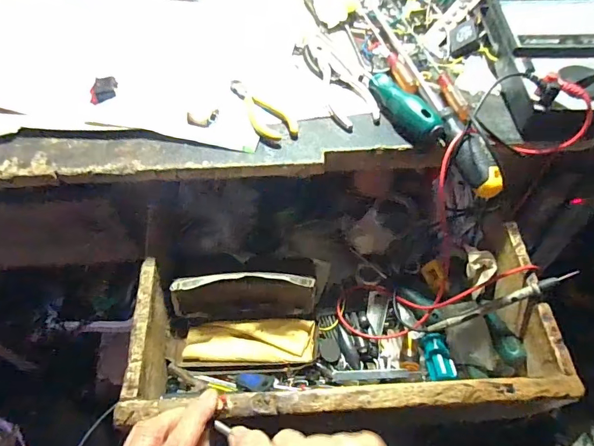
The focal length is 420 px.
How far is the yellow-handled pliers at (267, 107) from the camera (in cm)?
42.2
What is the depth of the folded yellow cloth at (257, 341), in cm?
46.9
